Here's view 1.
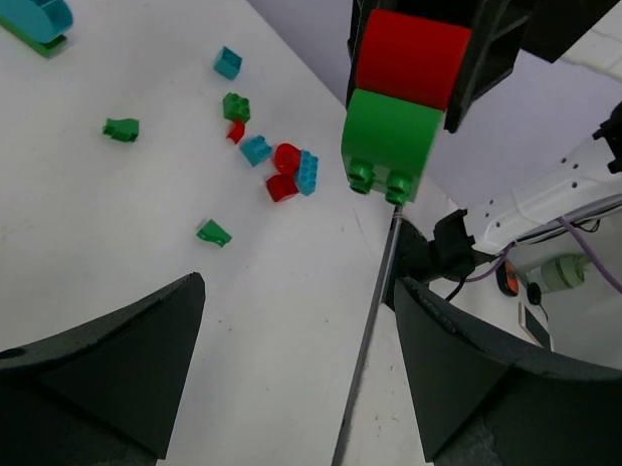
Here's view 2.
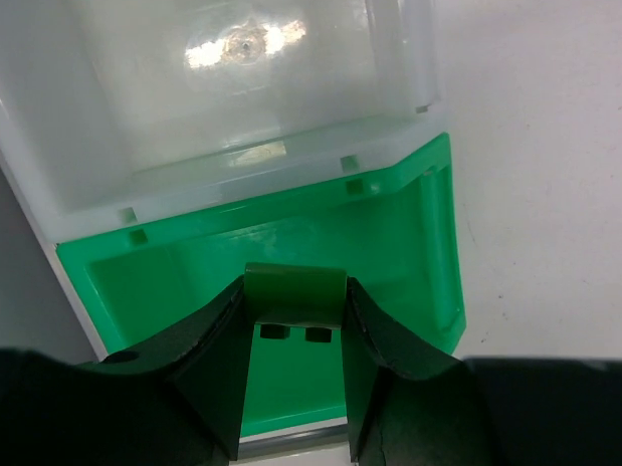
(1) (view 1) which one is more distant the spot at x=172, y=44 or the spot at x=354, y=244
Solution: The spot at x=354, y=244, it's more distant.
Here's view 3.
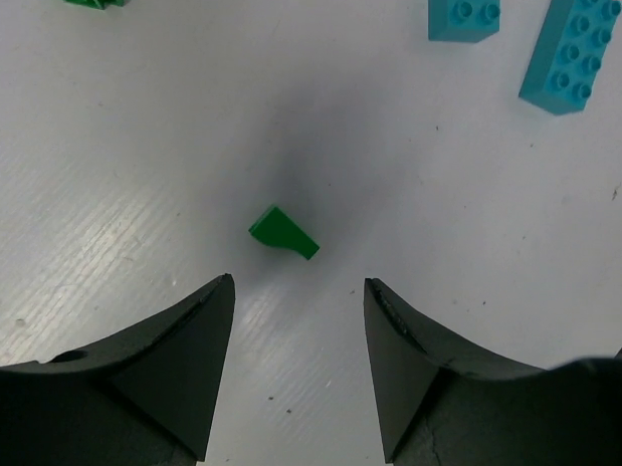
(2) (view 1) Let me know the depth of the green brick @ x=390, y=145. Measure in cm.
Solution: It's 13.7 cm away.
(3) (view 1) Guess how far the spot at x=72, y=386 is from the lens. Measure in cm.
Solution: Looks like 7.1 cm.
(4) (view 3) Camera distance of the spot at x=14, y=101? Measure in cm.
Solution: The camera is 17.6 cm from the spot at x=14, y=101.
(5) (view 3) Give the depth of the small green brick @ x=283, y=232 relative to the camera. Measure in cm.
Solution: Estimated at 19.7 cm.
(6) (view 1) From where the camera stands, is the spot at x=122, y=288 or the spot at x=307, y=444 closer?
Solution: The spot at x=122, y=288 is nearer.
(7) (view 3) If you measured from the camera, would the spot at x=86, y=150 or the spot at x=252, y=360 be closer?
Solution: The spot at x=86, y=150 is nearer.
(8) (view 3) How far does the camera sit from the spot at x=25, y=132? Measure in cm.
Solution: Looks like 17.8 cm.
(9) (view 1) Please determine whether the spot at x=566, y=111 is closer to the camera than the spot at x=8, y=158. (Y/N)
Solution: N
